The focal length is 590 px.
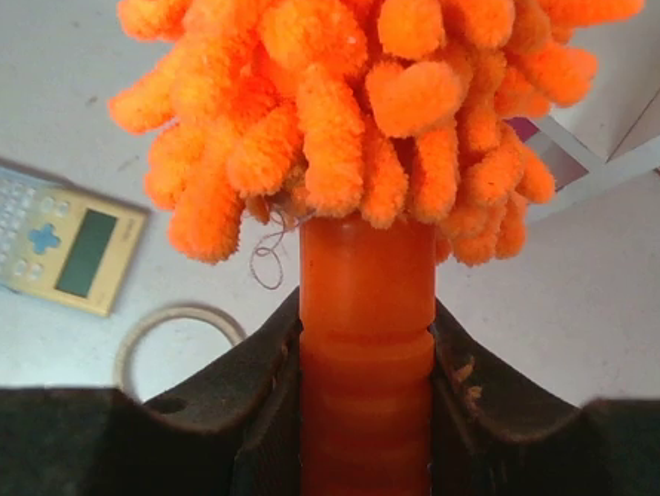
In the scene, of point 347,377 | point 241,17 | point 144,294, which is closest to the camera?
point 241,17

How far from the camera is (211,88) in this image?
8.5 cm

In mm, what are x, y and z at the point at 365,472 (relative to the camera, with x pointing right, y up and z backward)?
(6, -40, -104)

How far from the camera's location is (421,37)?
0.081m

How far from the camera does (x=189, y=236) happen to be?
3.49 inches

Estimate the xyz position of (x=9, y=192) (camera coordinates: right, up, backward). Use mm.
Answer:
(-221, 39, -422)

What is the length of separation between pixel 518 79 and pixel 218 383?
0.236 feet

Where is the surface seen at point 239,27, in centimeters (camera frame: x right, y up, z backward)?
(-1.3, 3.1, -8.3)

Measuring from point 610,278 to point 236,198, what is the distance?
45.0 centimetres

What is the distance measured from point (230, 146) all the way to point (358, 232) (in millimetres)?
27

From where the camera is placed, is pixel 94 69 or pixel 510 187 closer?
pixel 510 187

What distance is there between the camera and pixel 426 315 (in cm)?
10.9

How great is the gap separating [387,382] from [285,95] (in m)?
0.052

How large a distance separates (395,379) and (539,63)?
0.201 feet

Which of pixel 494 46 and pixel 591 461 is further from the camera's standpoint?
pixel 494 46

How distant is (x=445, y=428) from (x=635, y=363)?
17.52 inches

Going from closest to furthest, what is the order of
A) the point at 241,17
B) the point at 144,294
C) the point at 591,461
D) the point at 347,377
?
the point at 591,461
the point at 241,17
the point at 347,377
the point at 144,294

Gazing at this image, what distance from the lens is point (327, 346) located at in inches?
4.19

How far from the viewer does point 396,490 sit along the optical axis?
4.14 inches

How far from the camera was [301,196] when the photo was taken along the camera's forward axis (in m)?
0.096

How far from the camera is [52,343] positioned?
424mm

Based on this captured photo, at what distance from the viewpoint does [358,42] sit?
0.085 m

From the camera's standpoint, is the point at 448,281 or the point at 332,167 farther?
the point at 448,281
